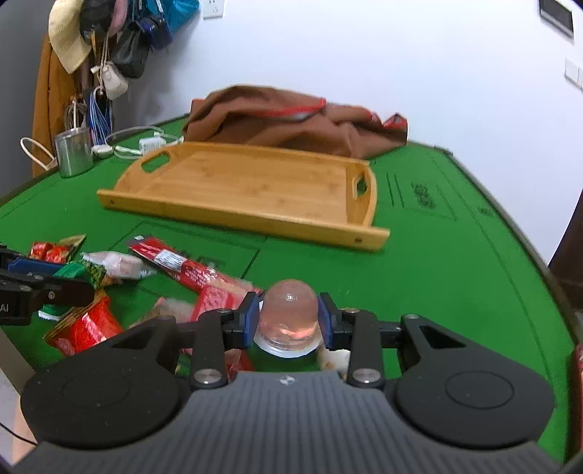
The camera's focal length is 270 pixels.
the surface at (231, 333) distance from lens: 9.1 cm
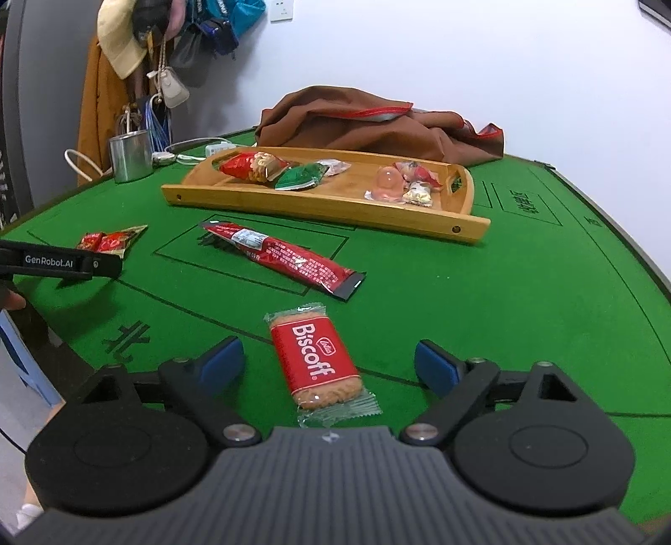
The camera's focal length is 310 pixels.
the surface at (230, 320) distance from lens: 18.8 cm
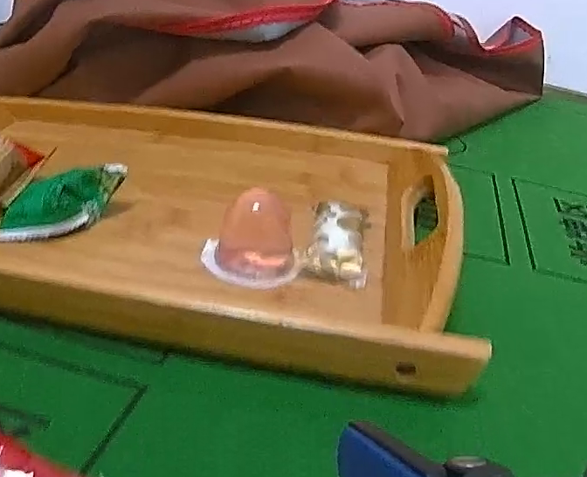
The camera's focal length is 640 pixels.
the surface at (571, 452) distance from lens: 23.7 cm
